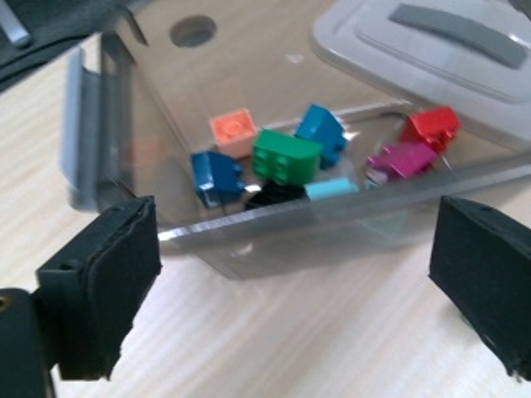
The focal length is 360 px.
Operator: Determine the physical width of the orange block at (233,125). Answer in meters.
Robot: 0.031m.
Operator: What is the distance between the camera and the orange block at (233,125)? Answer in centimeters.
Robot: 28.2cm.
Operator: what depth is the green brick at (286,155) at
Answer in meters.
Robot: 0.245m.
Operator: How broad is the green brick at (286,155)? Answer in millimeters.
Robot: 45mm.
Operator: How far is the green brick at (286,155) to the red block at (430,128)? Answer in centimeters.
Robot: 10.7cm.
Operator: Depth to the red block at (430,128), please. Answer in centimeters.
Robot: 25.7cm.
